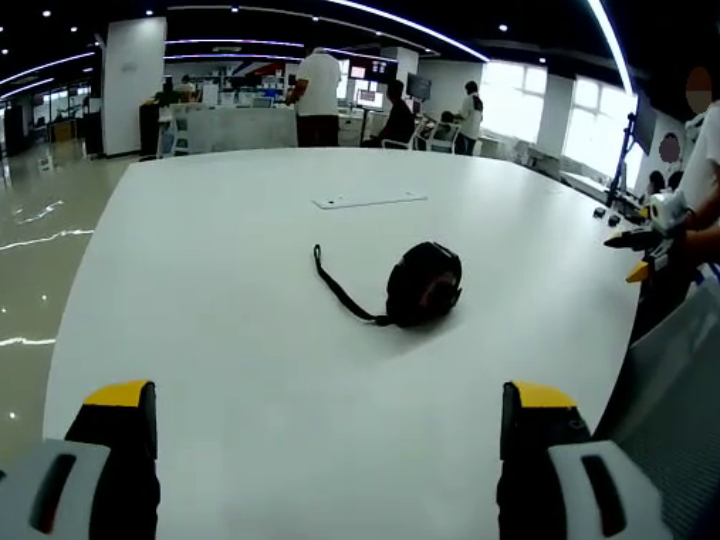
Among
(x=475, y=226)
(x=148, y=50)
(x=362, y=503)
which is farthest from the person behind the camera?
(x=148, y=50)

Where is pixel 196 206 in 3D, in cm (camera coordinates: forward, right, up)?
(52.6, -32.7, 12.4)

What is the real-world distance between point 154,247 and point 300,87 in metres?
2.876

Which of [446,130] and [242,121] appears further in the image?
[446,130]

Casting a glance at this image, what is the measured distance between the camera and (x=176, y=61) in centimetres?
444.9

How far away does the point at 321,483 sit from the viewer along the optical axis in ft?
0.565

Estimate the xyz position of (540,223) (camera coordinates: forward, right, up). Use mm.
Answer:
(773, 543, 129)

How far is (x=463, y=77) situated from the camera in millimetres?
5669

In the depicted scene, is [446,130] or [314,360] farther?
[446,130]

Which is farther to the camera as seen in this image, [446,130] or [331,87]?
[446,130]

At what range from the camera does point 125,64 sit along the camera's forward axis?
3.201 metres

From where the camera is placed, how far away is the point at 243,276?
1.196ft

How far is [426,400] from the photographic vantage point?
250 millimetres

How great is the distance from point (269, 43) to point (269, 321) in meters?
7.289

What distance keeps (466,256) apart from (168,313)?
46.7 centimetres

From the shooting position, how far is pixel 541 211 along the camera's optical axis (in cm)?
91.1

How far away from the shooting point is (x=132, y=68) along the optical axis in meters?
3.342

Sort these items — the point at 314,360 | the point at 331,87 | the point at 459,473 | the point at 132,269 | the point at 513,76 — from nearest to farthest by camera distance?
the point at 459,473 < the point at 314,360 < the point at 132,269 < the point at 331,87 < the point at 513,76

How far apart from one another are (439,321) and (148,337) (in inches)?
12.87

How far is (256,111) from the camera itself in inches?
40.14

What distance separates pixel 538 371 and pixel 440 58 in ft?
26.423

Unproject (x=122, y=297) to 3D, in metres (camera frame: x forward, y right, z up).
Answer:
(0.281, -0.288, -0.039)

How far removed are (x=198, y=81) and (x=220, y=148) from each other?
603.2 centimetres
